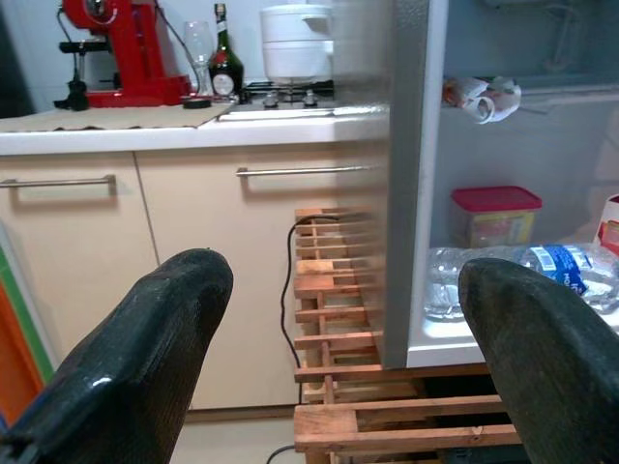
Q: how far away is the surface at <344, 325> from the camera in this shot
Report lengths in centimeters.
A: 45.6 centimeters
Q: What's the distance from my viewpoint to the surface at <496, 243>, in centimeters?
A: 46.4 centimeters
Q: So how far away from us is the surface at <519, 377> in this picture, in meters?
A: 0.077 meters
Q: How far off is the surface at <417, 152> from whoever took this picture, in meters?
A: 0.280 meters
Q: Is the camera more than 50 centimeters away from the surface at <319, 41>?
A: Yes
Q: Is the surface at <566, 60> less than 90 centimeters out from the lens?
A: Yes
